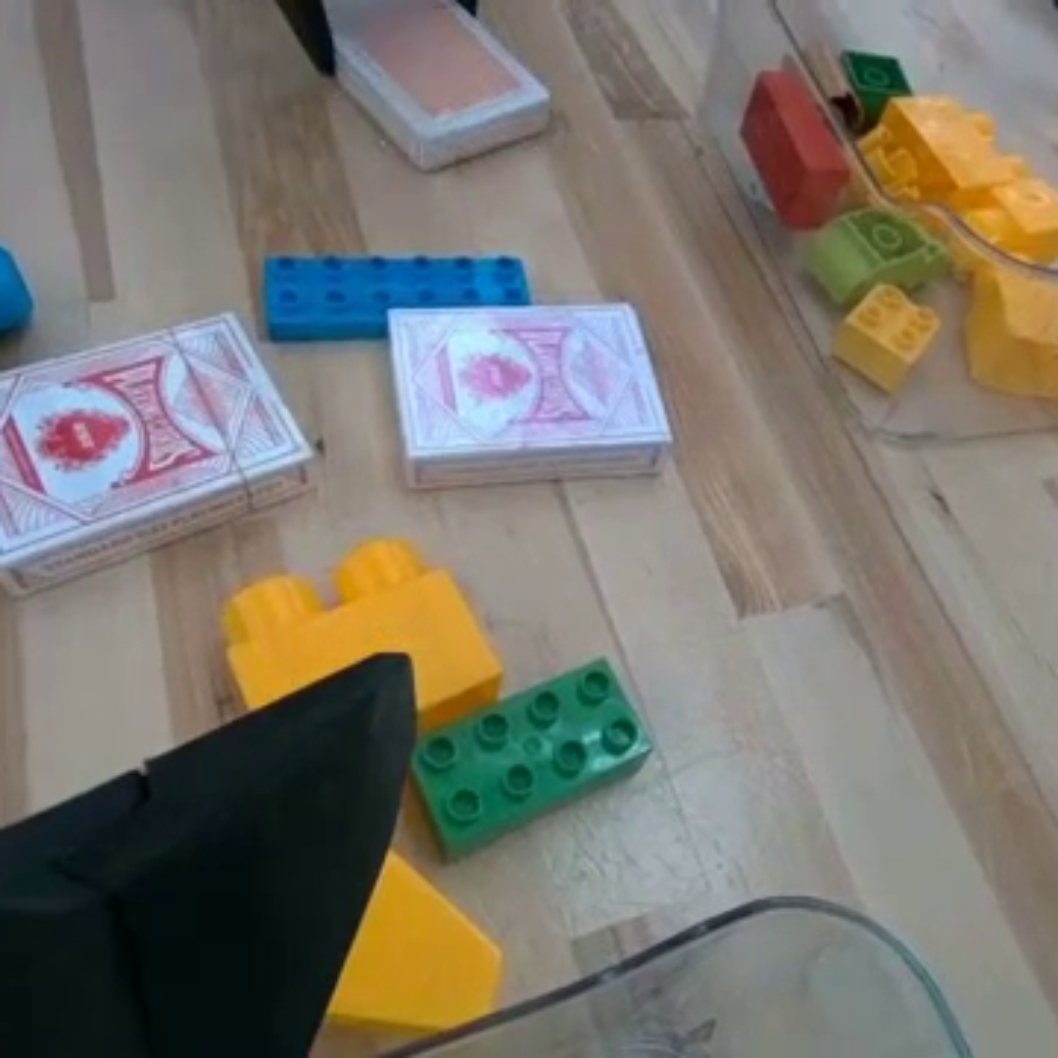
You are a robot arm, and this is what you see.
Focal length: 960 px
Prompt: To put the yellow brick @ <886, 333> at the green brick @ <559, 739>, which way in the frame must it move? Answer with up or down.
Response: Down.

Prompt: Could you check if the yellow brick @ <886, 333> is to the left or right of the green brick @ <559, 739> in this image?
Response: Right.

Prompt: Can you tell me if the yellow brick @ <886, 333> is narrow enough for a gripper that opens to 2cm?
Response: No.

